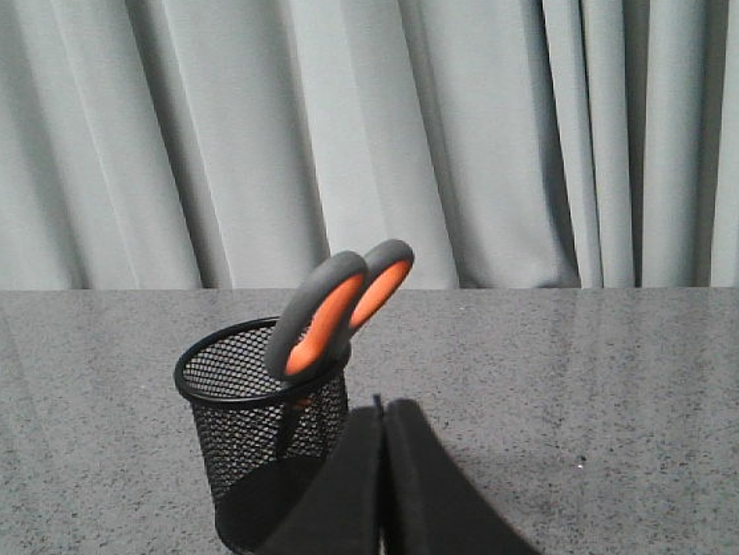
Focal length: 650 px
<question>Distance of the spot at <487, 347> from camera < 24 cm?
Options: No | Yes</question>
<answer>No</answer>
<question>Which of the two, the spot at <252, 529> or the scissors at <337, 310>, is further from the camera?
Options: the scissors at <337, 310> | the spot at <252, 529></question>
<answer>the spot at <252, 529></answer>
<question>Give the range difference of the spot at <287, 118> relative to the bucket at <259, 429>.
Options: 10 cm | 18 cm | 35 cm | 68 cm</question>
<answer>35 cm</answer>
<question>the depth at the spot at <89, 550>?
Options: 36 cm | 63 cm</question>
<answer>36 cm</answer>
